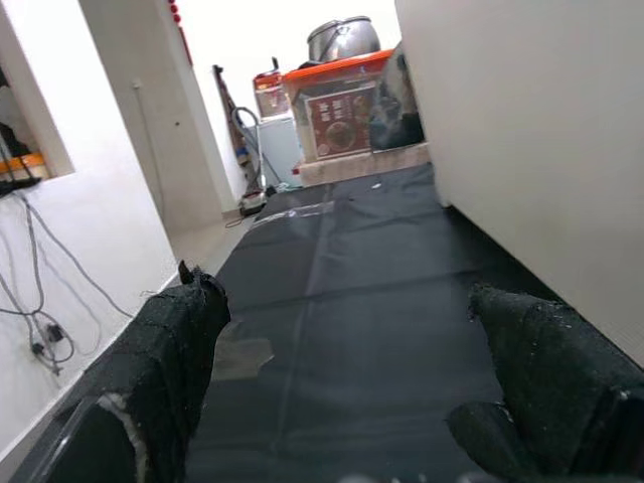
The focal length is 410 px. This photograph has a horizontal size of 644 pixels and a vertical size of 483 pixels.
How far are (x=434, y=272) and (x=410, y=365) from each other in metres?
0.150

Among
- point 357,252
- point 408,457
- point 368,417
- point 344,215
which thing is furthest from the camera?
point 344,215

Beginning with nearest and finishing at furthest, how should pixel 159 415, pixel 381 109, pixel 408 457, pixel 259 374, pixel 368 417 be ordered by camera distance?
pixel 159 415
pixel 408 457
pixel 368 417
pixel 259 374
pixel 381 109

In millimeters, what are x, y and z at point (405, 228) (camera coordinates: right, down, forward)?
(105, -20, 554)

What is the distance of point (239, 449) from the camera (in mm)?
253

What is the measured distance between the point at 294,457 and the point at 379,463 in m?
0.051

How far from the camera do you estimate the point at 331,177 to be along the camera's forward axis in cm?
123.7

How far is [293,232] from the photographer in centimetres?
63.3

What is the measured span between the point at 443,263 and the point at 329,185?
48.7 cm

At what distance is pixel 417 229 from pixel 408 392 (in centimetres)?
30.2

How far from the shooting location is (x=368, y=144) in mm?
1220

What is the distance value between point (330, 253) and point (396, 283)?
133 millimetres

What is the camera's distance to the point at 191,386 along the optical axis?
0.081 metres

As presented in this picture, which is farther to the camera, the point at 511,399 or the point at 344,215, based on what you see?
the point at 344,215

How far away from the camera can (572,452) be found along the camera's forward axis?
6.9 cm

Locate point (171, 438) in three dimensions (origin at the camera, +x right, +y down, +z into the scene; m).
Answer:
(-0.027, 0.034, 0.071)

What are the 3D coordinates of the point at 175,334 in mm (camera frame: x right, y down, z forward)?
(-27, 16, 74)

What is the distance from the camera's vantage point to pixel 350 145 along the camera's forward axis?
1.231 metres

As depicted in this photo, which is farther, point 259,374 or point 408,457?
point 259,374

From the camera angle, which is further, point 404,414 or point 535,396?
point 404,414

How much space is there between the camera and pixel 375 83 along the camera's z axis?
1171 millimetres

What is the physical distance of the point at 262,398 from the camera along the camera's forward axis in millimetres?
294

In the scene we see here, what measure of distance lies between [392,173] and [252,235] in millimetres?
356
